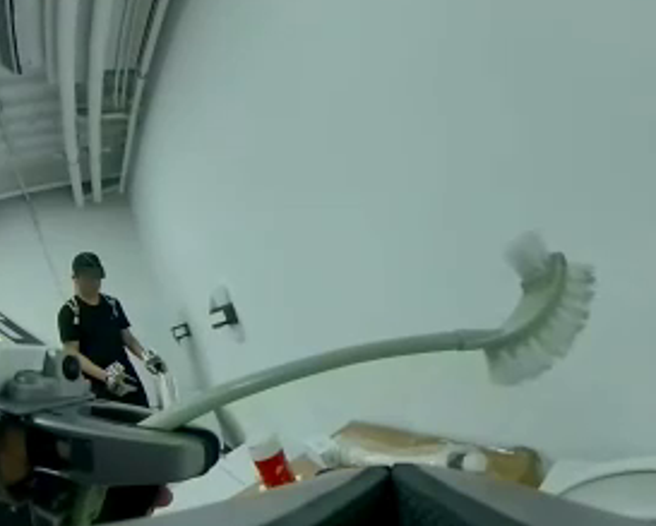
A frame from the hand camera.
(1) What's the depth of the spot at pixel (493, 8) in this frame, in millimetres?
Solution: about 435 millimetres
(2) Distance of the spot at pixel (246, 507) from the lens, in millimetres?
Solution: about 78 millimetres
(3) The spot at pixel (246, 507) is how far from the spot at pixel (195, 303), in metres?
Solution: about 2.163 metres
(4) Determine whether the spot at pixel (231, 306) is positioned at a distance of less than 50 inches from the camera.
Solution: nope
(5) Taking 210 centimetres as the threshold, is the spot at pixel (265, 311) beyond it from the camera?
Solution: nope
